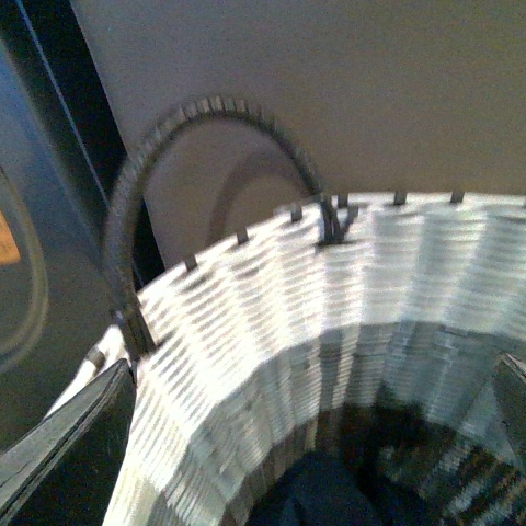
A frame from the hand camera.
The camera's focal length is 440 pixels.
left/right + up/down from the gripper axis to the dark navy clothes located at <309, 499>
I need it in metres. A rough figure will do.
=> It's 0.03 m right and 0.32 m down in the gripper's frame.
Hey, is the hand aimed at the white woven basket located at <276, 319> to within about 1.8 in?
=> Nope
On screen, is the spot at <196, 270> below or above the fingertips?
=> The spot at <196, 270> appears above the fingertips in the picture.
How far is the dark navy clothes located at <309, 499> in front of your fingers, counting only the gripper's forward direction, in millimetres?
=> Close to 164 mm.
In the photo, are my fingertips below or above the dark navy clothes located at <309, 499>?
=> The fingertips appear above the dark navy clothes located at <309, 499> in the photo.
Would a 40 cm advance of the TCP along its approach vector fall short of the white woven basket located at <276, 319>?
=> Nope
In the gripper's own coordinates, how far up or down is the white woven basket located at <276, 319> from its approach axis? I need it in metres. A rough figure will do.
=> It's 0.11 m down.
